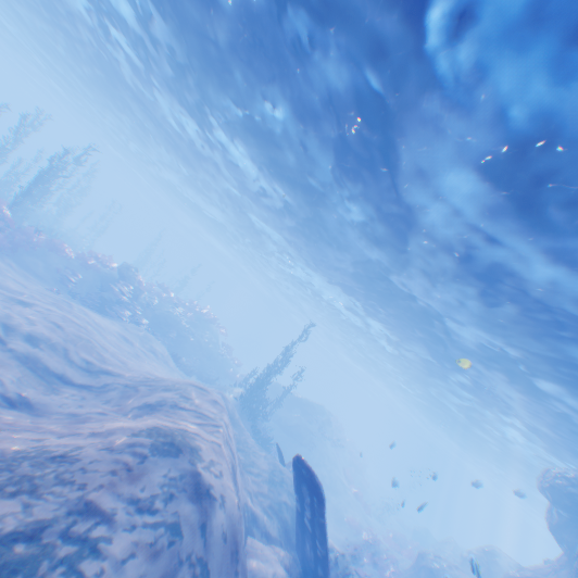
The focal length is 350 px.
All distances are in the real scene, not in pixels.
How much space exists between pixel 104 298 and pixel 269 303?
53577mm

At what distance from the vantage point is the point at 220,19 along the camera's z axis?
1182 cm

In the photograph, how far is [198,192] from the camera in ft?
116

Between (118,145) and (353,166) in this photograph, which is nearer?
(353,166)

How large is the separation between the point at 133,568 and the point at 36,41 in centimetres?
4251

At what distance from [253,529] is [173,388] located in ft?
16.6

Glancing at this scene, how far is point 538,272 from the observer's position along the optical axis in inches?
425

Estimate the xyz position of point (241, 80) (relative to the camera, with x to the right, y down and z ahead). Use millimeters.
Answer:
(-1832, -7945, 13818)

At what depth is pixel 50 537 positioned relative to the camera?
3.95 m

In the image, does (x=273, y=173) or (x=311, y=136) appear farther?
(x=273, y=173)

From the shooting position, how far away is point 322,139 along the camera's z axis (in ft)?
43.3

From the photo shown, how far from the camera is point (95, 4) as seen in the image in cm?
1745

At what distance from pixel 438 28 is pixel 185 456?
9.64m

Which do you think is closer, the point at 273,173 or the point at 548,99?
the point at 548,99

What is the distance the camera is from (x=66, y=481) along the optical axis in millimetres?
4772

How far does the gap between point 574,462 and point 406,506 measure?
1821 inches

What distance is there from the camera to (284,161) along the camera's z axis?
54.9 ft

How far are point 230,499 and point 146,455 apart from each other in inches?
73.8

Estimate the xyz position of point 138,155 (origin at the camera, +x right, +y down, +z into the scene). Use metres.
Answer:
(-17.87, -15.64, 41.84)

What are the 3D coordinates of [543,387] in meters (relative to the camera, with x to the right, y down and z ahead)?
(12.19, 4.75, 16.65)

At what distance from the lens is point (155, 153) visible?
3439 cm

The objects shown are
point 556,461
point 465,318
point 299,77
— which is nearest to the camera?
point 299,77

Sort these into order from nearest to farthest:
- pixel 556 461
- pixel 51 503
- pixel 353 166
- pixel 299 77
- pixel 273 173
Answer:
pixel 51 503 → pixel 299 77 → pixel 353 166 → pixel 273 173 → pixel 556 461
